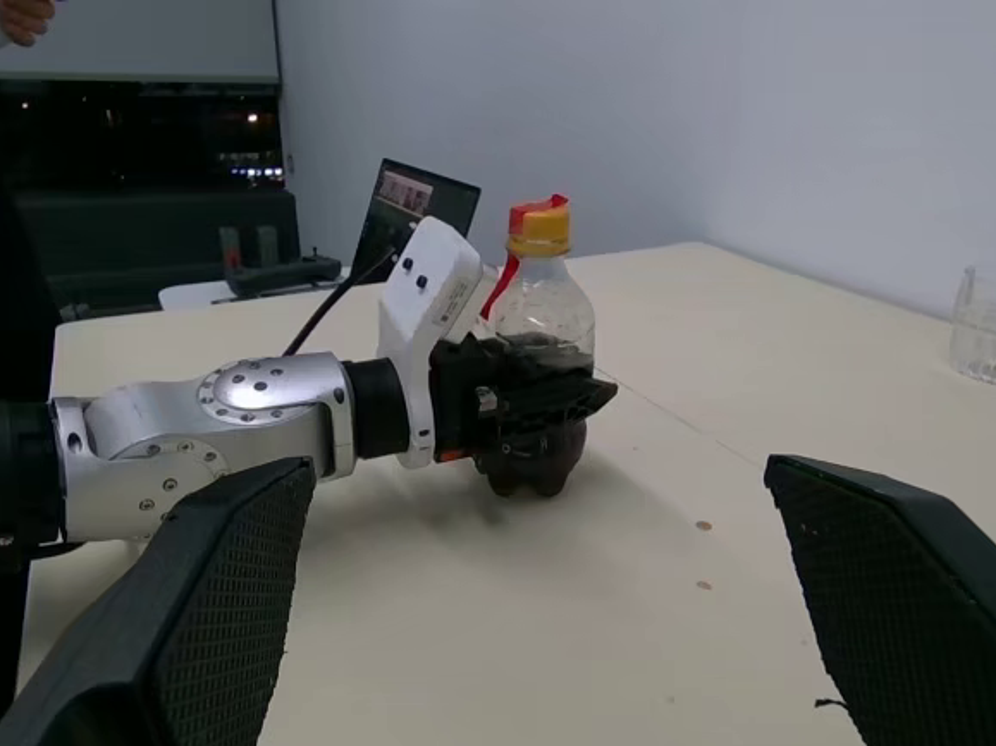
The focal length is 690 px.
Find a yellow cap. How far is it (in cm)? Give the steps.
Pixel: (537, 224)
Opposite edges: (510, 226), (570, 226)
Apparent span = 570 − 510 = 60 px
True span ≈ 3.3 cm
Depth = focal length × true span ÷ apparent span = 690 × 3.3 ÷ 60 = 38.0 cm
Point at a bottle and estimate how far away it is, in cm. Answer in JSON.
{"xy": [541, 317], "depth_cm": 37.0}
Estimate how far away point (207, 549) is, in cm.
6.9
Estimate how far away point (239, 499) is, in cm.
7.8
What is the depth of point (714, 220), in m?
0.880
